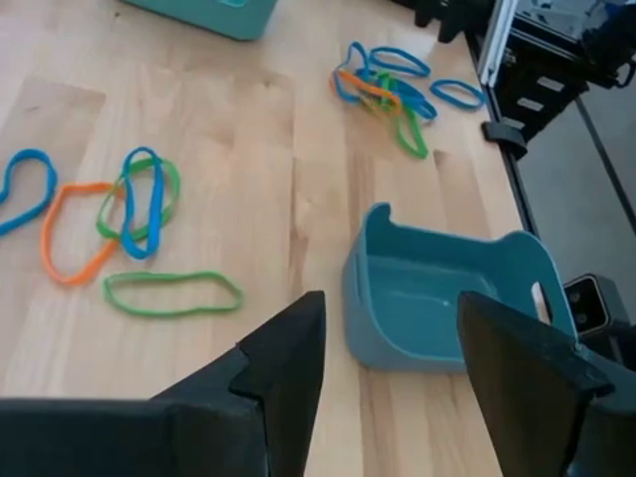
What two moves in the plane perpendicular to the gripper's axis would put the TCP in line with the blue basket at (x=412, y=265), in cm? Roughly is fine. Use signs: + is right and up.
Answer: 3, -7
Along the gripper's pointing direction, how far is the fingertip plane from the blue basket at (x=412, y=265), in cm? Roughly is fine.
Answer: 21
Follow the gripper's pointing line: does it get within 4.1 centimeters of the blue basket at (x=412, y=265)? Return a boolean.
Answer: False
